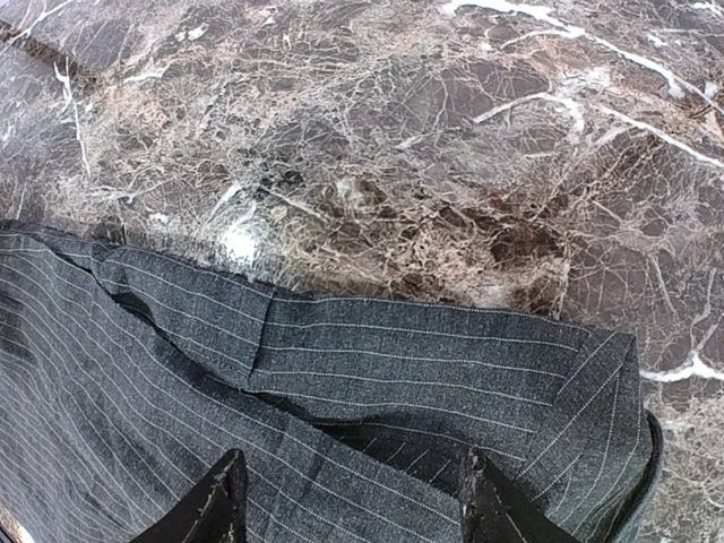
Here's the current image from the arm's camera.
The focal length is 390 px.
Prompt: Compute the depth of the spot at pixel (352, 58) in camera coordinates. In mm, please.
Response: 186

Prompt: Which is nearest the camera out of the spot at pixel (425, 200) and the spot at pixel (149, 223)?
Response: spot at pixel (425, 200)

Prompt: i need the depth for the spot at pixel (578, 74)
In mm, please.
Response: 157

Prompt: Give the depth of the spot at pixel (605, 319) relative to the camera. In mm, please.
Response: 150

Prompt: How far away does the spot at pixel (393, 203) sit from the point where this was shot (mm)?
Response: 177

